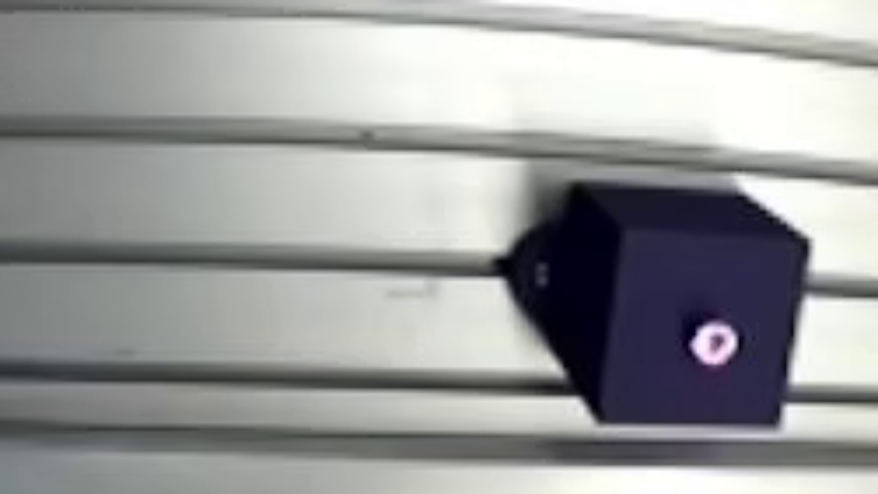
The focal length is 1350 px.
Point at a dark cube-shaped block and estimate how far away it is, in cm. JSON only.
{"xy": [673, 268], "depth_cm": 46.2}
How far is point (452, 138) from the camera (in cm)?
51.8
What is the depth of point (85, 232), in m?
0.519
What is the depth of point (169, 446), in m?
0.548
